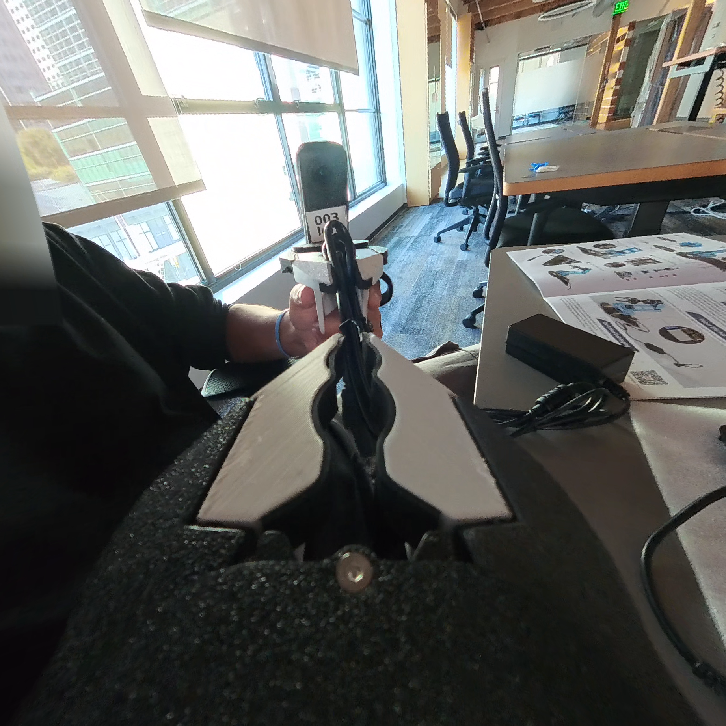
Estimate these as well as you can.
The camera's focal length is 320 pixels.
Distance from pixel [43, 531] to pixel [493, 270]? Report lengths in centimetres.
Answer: about 61.3 centimeters
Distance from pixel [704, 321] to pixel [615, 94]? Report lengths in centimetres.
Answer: about 704.0 centimeters
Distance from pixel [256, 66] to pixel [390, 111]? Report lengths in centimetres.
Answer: about 251.8 centimeters
